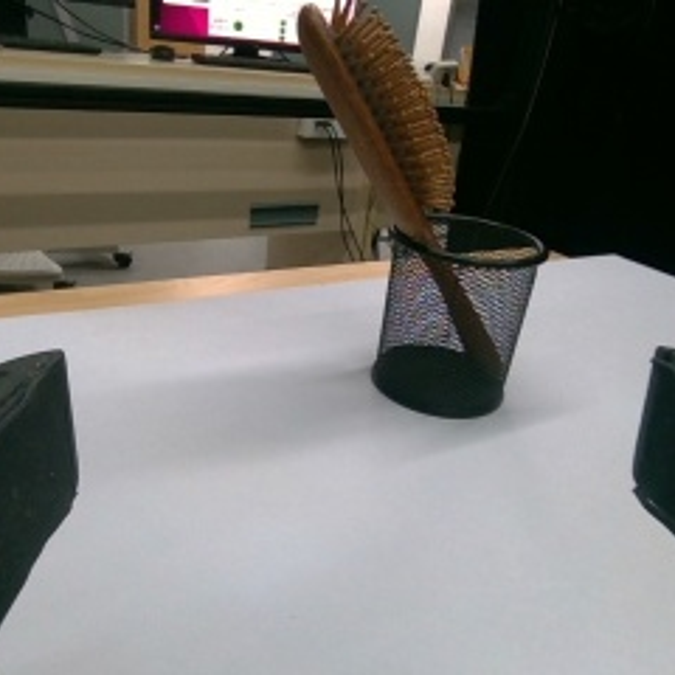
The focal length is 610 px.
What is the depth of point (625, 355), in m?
0.455
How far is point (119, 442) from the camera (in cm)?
30.1
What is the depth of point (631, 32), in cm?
140.7
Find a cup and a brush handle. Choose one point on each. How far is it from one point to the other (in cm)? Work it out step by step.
Cup: pixel (459, 288), depth ~ 31.7 cm
Brush handle: pixel (324, 63), depth ~ 27.5 cm
Gap across the image ~ 12.3 cm
Depth gap = 31.7 - 27.5 = 4.2 cm
Total distance = sqrt(gap across the image**2 + depth gap**2) = sqrt(12.3**2 + 4.2**2) = 13.0 cm
